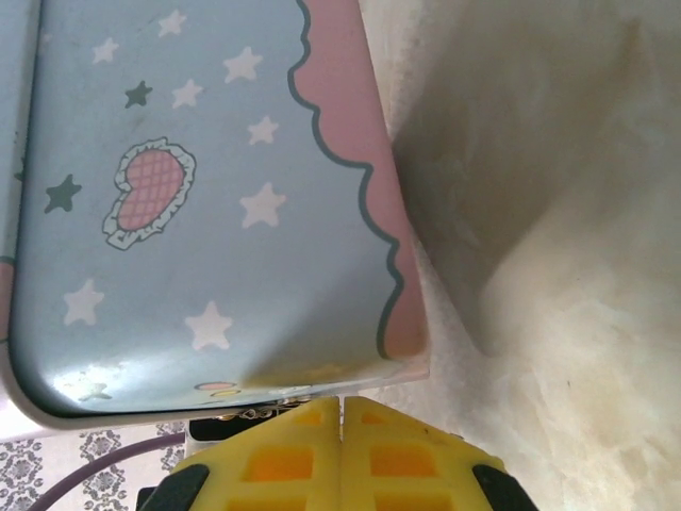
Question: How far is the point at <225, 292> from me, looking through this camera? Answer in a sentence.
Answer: It's about 6.4 centimeters away.

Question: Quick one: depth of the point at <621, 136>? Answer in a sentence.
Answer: The depth is 8.0 centimeters.

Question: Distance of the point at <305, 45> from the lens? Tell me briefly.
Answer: Somewhere near 7.1 centimeters.

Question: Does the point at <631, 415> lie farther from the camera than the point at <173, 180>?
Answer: yes

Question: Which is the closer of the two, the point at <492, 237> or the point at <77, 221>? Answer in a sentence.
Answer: The point at <77, 221> is nearer.

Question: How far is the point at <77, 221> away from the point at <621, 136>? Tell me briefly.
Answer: Approximately 10.1 centimeters.

